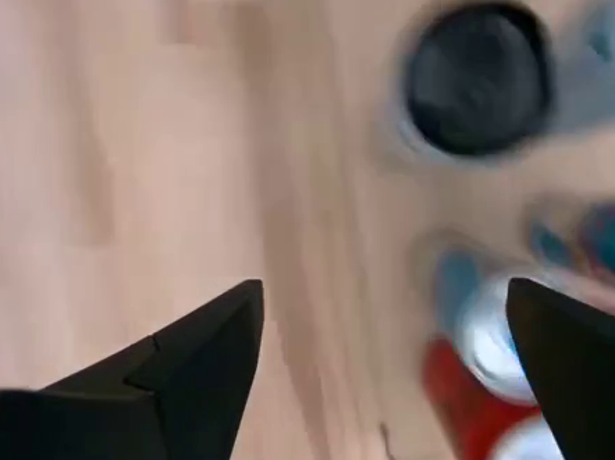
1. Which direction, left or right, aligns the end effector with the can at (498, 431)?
Confirmed: right.
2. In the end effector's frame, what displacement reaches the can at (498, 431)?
You'd move 5.7 cm to the right, 10.6 cm down and 6.0 cm forward.
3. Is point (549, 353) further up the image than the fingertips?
No.
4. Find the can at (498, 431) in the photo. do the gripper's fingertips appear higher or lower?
The gripper's fingertips are higher in the photo.
